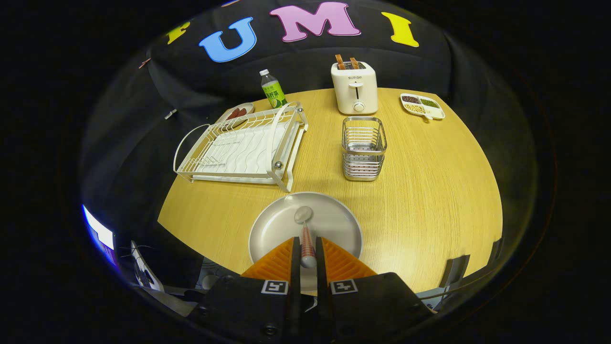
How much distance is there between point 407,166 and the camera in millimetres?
291

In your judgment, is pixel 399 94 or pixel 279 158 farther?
pixel 399 94

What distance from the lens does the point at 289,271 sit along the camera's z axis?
0.278 ft

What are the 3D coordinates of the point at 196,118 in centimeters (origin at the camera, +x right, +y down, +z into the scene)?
(-76.6, -46.7, 78.3)

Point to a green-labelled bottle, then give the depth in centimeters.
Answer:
(272, 90), 43.2 centimeters

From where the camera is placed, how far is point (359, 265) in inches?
3.45

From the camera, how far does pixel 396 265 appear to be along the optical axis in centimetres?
18.8

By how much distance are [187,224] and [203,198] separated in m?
0.11

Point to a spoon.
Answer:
(304, 216)

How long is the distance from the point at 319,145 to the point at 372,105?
0.22 meters

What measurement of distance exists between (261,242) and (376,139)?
0.33 metres

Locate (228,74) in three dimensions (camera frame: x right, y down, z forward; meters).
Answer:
(-0.424, -0.626, 0.558)

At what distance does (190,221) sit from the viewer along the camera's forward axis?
35.3cm

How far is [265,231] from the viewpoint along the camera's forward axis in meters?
0.27

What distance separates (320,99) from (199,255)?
1.62 m

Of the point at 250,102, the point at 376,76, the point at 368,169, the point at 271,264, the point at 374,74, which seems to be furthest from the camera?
the point at 250,102

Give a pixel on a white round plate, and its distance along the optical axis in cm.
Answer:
(273,228), 27.4 cm

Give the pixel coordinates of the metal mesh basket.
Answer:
[363, 148]

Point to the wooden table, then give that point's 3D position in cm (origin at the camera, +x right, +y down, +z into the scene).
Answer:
(429, 191), at (24.1, 3.0, 24.4)

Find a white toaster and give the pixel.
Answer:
(354, 88)

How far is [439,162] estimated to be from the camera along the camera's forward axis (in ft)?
0.89

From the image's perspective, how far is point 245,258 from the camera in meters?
0.26

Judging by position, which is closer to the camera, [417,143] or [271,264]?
[271,264]
